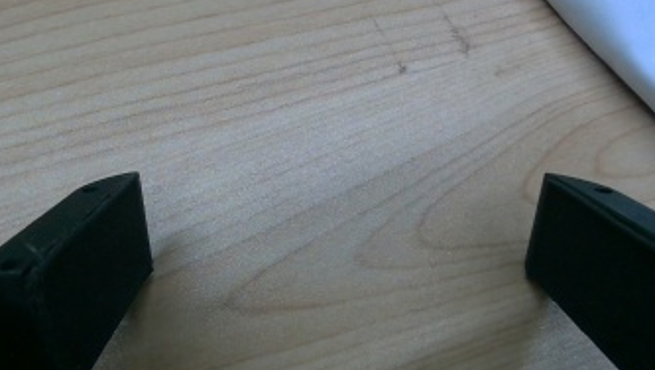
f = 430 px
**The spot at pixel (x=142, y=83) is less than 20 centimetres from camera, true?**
yes

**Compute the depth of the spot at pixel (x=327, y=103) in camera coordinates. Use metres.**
The depth is 0.116 metres.

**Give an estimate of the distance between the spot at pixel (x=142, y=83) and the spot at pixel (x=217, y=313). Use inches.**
~2.6 inches

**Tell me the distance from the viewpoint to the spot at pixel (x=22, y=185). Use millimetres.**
The depth is 100 millimetres.

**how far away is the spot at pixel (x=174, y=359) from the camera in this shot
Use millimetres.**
About 86 millimetres from the camera.

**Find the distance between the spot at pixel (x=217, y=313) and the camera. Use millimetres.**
It's about 91 millimetres away.

